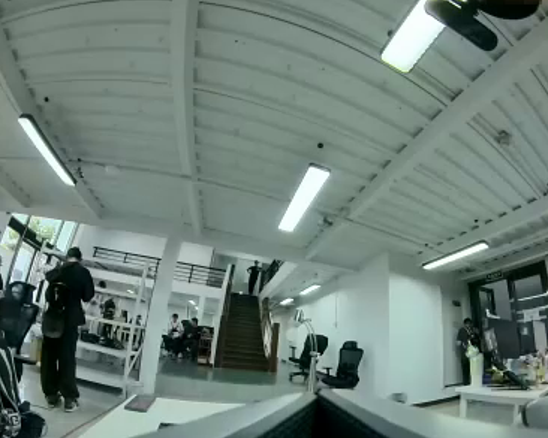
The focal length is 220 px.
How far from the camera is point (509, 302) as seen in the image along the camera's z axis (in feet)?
9.974

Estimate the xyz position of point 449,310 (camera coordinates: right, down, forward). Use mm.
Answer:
(3775, 1805, 3664)

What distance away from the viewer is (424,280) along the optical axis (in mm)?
3825

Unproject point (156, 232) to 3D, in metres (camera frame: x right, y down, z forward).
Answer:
(-2.122, 0.168, 4.029)

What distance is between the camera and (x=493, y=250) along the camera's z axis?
309.4cm

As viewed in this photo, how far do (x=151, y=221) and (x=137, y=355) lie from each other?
7.516ft

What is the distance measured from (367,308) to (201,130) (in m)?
3.979

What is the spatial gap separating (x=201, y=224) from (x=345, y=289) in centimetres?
340.8

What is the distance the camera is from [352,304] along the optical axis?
4425 mm

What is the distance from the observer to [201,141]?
2.534m

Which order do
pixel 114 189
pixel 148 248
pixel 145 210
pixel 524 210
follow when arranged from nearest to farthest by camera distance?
pixel 524 210
pixel 114 189
pixel 145 210
pixel 148 248

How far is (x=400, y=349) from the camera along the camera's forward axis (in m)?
3.017

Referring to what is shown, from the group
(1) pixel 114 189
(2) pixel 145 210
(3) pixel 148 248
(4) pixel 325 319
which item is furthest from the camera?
(3) pixel 148 248

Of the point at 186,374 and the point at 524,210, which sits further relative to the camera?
the point at 186,374

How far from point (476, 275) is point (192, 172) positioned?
6037 mm

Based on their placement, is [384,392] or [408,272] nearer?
[384,392]

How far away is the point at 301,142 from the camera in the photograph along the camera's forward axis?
7.756 ft

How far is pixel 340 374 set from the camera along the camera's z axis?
332.6 cm

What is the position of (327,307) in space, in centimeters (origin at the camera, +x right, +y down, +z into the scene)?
(135.4, 227.6, 544.1)

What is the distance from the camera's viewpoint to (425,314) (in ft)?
11.358

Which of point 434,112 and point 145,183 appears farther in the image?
point 145,183

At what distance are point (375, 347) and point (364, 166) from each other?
10.218 feet

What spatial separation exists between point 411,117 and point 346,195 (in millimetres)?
1290
